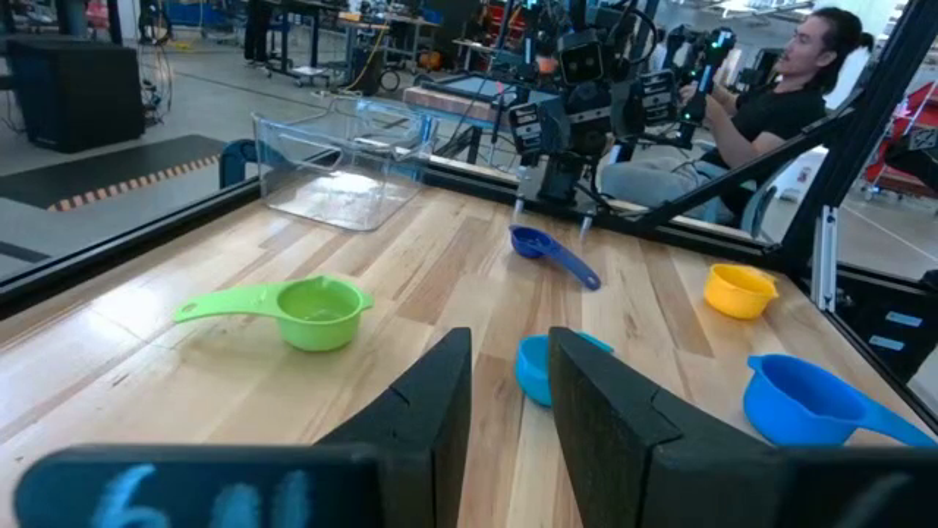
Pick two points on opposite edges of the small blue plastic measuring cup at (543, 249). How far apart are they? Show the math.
Physical size: about 11.5 cm
Opposite edges: (511, 234), (597, 275)
Size in pixels = sqrt((597 - 511)^2 + (275 - 234)^2) = 95 px
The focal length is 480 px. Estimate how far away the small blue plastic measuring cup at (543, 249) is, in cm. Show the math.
Distance = focal length * physical size / size in pixels = 480 * 11.5 / 95 = 58.1 cm
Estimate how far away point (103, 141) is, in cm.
273.5
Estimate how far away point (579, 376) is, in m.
0.08
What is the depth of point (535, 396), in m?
0.34
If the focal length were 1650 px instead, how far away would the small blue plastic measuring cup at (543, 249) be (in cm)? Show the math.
Distance = focal length * physical size / size in pixels = 1650 * 11.5 / 95 = 199.7 cm
